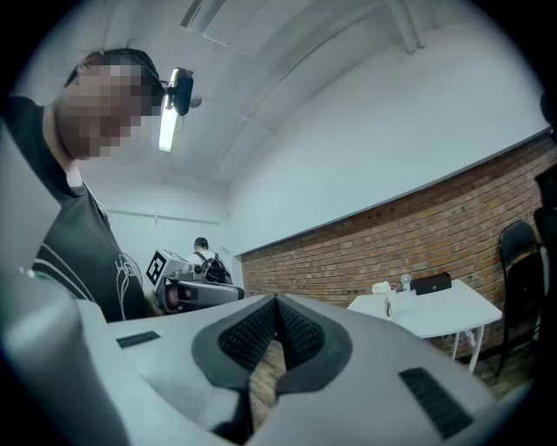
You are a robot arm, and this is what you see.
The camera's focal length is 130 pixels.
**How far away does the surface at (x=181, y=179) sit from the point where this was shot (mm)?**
2299 mm

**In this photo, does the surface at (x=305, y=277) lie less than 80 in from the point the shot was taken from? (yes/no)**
yes

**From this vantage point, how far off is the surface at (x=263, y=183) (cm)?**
189.7 cm

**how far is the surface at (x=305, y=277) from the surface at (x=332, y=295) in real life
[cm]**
34.9 cm

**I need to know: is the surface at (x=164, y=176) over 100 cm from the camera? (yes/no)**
yes

